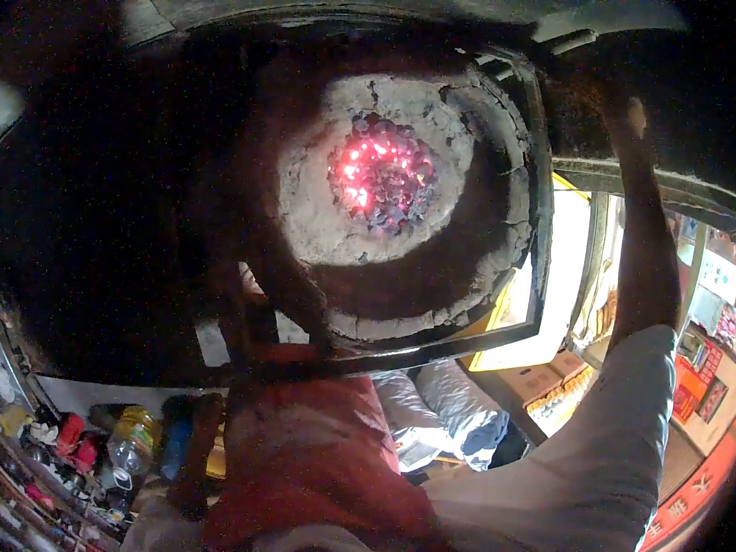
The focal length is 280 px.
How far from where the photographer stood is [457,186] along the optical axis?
59.1 cm

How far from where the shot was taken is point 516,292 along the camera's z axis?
1010 mm

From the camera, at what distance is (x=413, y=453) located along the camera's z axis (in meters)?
1.065

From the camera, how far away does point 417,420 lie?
1.059 meters

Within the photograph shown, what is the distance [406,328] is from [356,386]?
227mm

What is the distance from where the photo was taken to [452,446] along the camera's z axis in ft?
3.366

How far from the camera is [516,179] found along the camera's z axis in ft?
1.604

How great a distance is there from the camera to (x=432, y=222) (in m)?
0.602

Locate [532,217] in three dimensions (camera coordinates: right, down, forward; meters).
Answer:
(0.332, -0.117, 0.488)

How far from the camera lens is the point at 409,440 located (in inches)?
38.24

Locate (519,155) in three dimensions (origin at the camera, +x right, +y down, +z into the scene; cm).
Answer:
(29.9, -23.2, 45.8)

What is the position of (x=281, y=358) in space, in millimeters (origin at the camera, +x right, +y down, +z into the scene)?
(-193, 187, 595)

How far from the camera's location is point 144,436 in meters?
0.982
